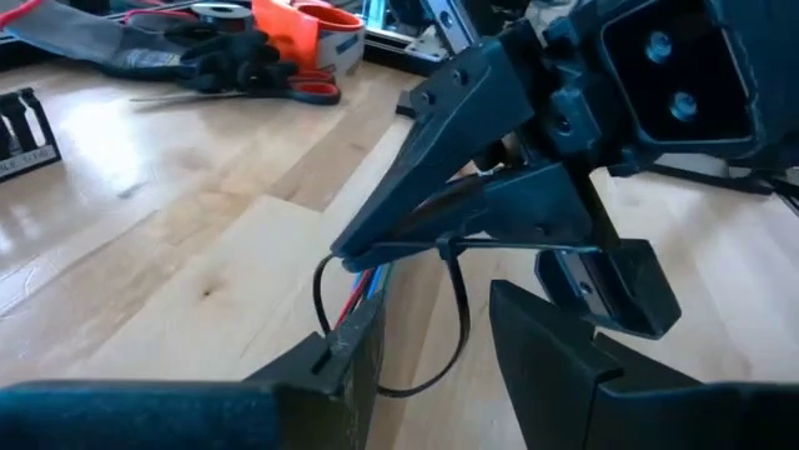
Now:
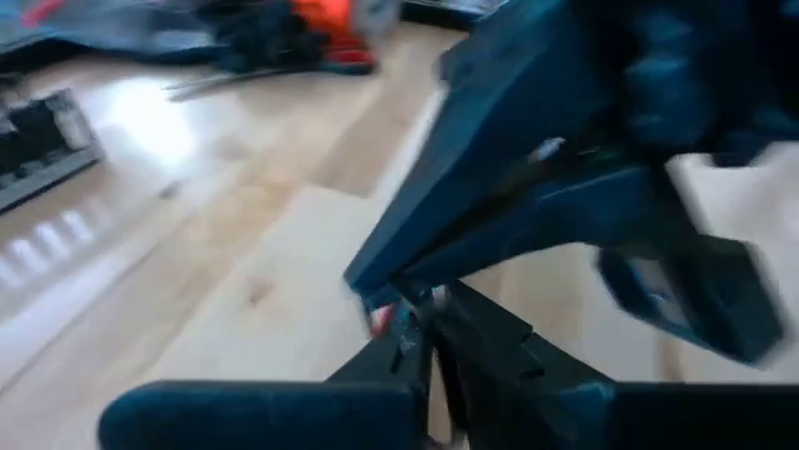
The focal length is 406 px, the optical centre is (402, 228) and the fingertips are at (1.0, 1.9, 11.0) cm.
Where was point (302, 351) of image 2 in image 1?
[249, 341]
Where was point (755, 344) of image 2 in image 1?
[658, 323]
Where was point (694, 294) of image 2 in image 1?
[611, 285]
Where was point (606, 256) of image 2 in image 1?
[540, 255]
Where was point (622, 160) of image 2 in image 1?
[549, 162]
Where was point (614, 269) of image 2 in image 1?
[545, 266]
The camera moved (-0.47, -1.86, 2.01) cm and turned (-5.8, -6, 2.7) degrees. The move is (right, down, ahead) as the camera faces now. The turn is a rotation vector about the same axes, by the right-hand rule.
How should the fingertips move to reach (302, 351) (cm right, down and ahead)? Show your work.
In image 1: (249, 341)
Lens distortion: small
Corrected for the turn = (249, 341) rotated by (5.8, 6, -2.7) degrees = (303, 301)
Disparity in y = 301 − 351 = -50 px
Pixels from centre = 301 − 228 = 73 px
Depth = (focal length × move down − pixels from centre × move ahead) ÷ disparity = (406 × (-1.86) − 73 × 2.01) ÷ (-50) = (-755.16 − 146.73) ÷ (-50) = -901.89 ÷ (-50) = 18.0 cm
Right of the camera = (x − centre x) × depth ÷ focal length = (302 − 402) × 18.0 ÷ 406 = -4.4 cm
Down from the camera = (y − centre y) × depth ÷ focal length = (351 − 228) × 18.0 ÷ 406 = 5.5 cm
From the fingertips = (right, down, depth) − fingertips = (-4.4, 5.5, 18.0) − (1.0, 1.9, 11.0) = (-5.4, 3.6, 7.0) cm
Would closing now pinch that exact spot? no
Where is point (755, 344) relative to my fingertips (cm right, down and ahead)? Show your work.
In image 1: (658, 323)
Lens distortion: small
Corrected for the turn = (658, 323) rotated by (5.8, 6, -2.7) degrees = (720, 272)
Disparity in y = 272 − 344 = -72 px
Pixels from centre = 272 − 228 = 44 px
Depth = (focal length × move down − pixels from centre × move ahead) ÷ disparity = (406 × (-1.86) − 44 × 2.01) ÷ (-72) = (-755.16 − 88.44) ÷ (-72) = -843.6 ÷ (-72) = 11.7 cm
Right of the camera = (x − centre x) × depth ÷ focal length = (755 − 402) × 11.7 ÷ 406 = 10.2 cm
Down from the camera = (y − centre y) × depth ÷ focal length = (344 − 228) × 11.7 ÷ 406 = 3.3 cm
From the fingertips = (right, down, depth) − fingertips = (10.2, 3.3, 11.7) − (1.0, 1.9, 11.0) = (9.2, 1.4, 0.7) cm
Would closing now pinch that exact spot? no
